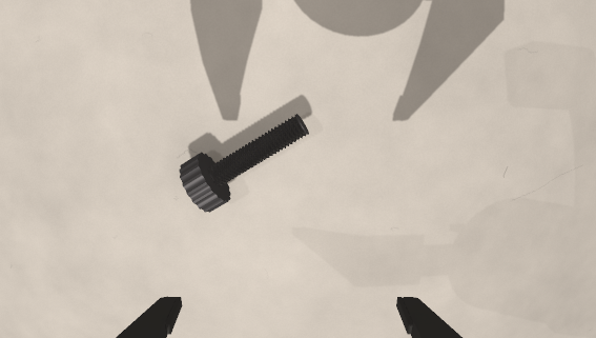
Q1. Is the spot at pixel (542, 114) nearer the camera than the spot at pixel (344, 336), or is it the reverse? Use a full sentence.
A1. Of the spot at pixel (542, 114) and the spot at pixel (344, 336), the one in front from the camera's view is the spot at pixel (542, 114).

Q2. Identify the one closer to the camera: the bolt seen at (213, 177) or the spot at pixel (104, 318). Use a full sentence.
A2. Depth-wise, of the bolt seen at (213, 177) and the spot at pixel (104, 318), the nearer is the bolt seen at (213, 177).

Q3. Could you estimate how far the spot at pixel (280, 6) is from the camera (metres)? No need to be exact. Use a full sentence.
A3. The spot at pixel (280, 6) lies at roughly 0.20 m from the camera.

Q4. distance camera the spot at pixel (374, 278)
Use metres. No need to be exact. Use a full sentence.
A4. The camera's distance to the spot at pixel (374, 278) comes out to 0.26 m.

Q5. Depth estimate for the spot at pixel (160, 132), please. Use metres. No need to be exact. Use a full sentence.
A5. From the lens, the spot at pixel (160, 132) is about 0.23 m away.

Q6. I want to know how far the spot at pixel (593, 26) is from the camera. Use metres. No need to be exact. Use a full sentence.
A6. The distance from the camera to the spot at pixel (593, 26) is 0.21 m.

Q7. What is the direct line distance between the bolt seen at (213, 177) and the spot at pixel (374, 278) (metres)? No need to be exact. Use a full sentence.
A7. Going straight from the bolt seen at (213, 177) to the spot at pixel (374, 278) covers 0.12 m.

